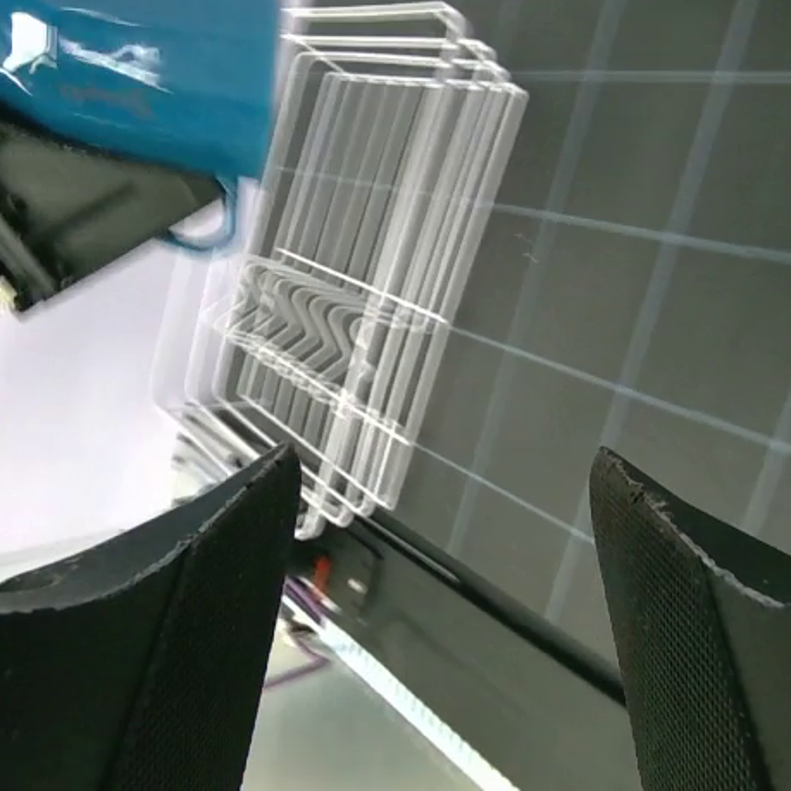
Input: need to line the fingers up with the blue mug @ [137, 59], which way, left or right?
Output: Hmm, left.
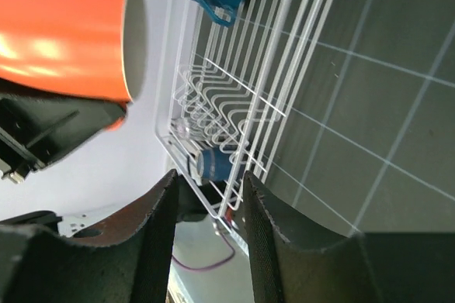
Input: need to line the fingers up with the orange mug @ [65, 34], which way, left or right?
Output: Hmm, left.
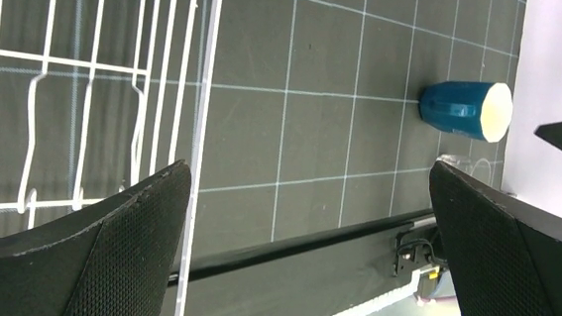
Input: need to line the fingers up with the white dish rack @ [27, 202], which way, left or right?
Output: Hmm, left.
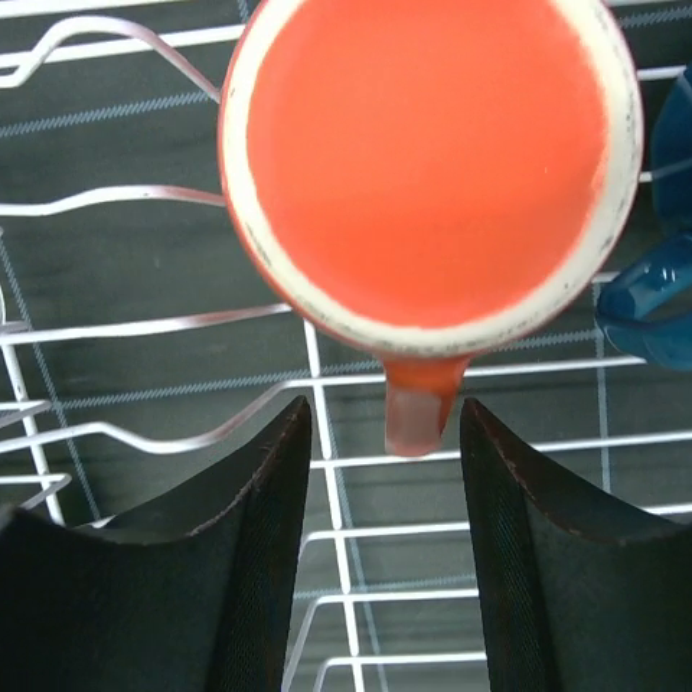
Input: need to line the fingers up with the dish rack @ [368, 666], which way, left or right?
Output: Hmm, left.
